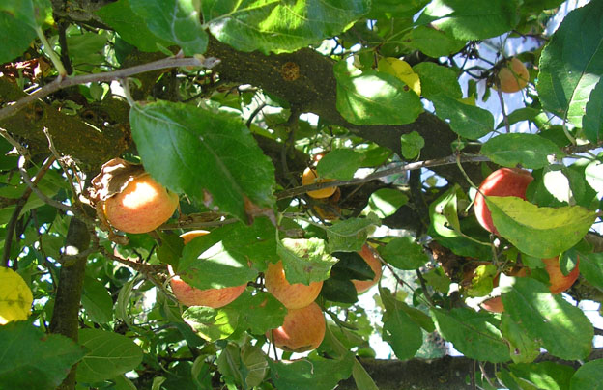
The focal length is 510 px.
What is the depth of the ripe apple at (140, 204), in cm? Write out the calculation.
Endpoints: (114, 228), (165, 188)
Real size ≈ 7.0 cm
Size in the image = sqrt((165 - 114)^2 + (228 - 188)^2) = 65 px
Depth = focal length * real size / size in the image = 510 * 7.0 / 65 = 54.9 cm
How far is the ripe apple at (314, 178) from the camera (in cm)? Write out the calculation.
Endpoints: (302, 174), (333, 194)
Real size ≈ 7.7 cm
Size in the image = sqrt((333 - 302)^2 + (194 - 174)^2) = 37 px
Depth = focal length * real size / size in the image = 510 * 7.7 / 37 = 106.1 cm
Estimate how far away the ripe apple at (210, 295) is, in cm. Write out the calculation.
Endpoints: (180, 236), (229, 304)
Real size ≈ 11.0 cm
Size in the image = sqrt((229 - 180)^2 + (304 - 236)^2) = 84 px
Depth = focal length * real size / size in the image = 510 * 11.0 / 84 = 66.8 cm
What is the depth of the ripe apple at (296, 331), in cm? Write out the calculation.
Endpoints: (266, 332), (325, 332)
Real size ≈ 10.3 cm
Size in the image = 325 - 266 = 59 px
Depth = focal length * real size / size in the image = 510 * 10.3 / 59 = 89.0 cm
